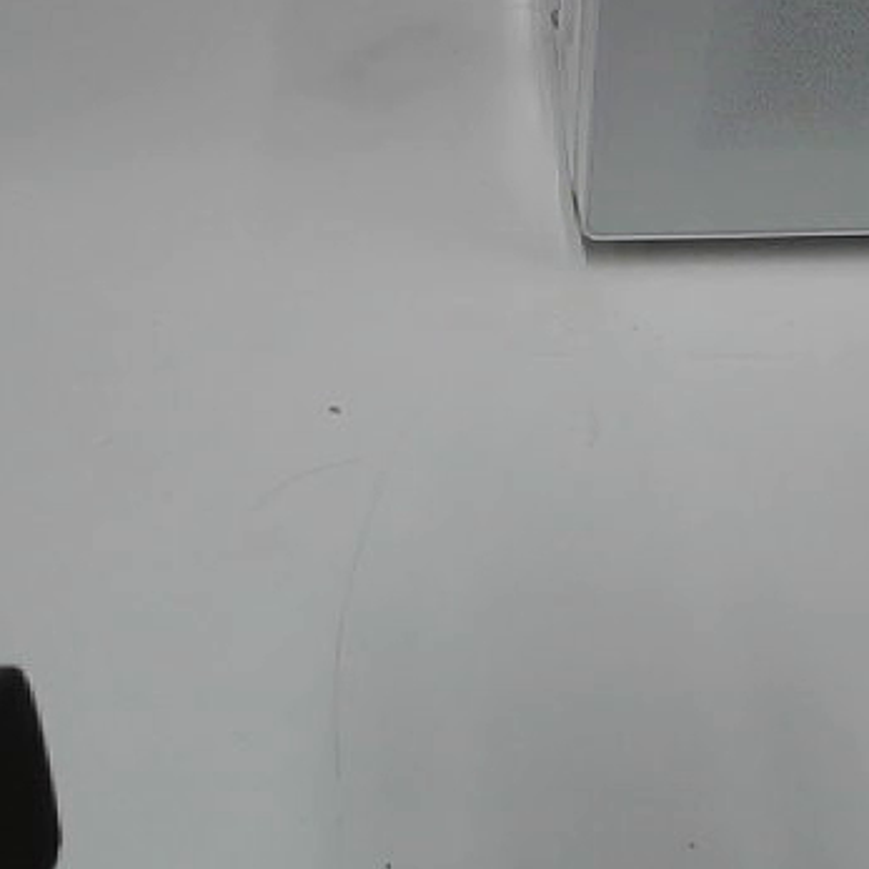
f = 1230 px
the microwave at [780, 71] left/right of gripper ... right
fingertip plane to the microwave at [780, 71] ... 40.0 centimeters
